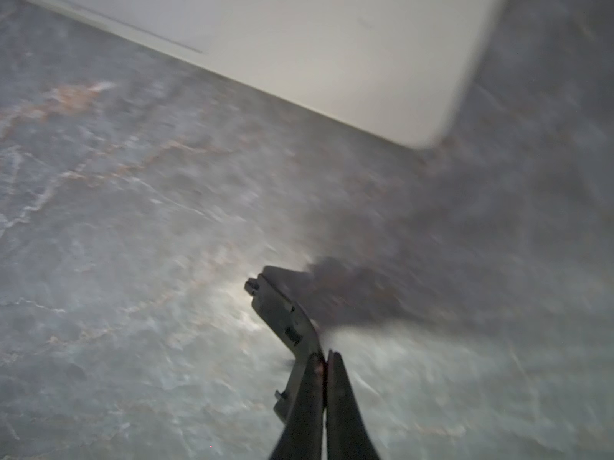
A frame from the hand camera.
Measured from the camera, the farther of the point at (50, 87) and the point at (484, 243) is the point at (50, 87).
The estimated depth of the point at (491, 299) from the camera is 0.10 m.
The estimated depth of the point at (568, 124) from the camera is 0.08 m.
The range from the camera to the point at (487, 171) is 0.09 m.
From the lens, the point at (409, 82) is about 0.08 m away.
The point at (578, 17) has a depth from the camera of 0.07 m.
